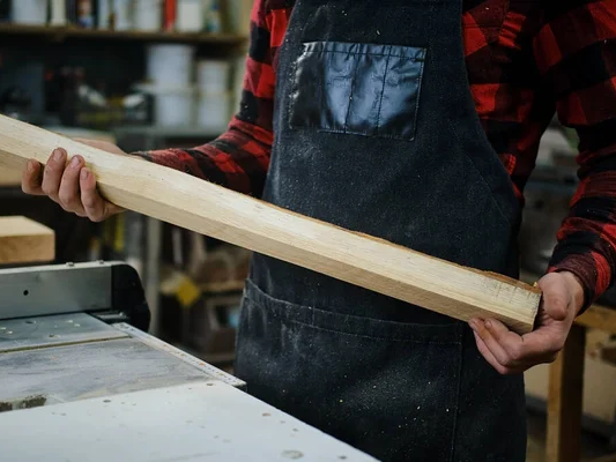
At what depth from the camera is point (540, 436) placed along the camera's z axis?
125 inches

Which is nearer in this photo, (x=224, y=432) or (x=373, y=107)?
(x=224, y=432)

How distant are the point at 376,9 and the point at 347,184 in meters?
0.26

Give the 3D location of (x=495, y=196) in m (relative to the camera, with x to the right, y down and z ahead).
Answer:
(0.26, -0.05, 1.23)

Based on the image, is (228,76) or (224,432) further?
(228,76)

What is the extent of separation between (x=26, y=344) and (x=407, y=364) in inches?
20.9

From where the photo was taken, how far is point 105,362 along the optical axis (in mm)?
1094

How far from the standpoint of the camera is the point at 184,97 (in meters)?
3.75

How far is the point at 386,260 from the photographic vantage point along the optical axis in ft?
3.41

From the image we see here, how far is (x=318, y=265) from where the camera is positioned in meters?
1.08

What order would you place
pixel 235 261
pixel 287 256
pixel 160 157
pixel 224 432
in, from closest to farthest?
pixel 224 432 → pixel 287 256 → pixel 160 157 → pixel 235 261

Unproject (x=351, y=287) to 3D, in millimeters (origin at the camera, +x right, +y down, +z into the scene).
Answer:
(64, 82, 1259)

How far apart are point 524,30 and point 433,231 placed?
31 centimetres

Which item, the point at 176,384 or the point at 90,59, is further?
the point at 90,59

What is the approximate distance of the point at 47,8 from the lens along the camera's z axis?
346 centimetres

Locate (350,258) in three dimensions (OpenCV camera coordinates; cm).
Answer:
(5, 3, 105)

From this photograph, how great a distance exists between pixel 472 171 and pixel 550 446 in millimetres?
1255

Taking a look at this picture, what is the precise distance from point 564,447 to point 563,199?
1.27m

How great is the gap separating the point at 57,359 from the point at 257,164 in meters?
0.56

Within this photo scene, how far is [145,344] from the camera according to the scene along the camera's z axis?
1185 millimetres

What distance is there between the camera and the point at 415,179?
48.6 inches

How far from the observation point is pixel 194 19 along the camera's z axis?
3.79 metres

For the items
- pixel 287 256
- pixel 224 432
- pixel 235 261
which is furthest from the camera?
pixel 235 261
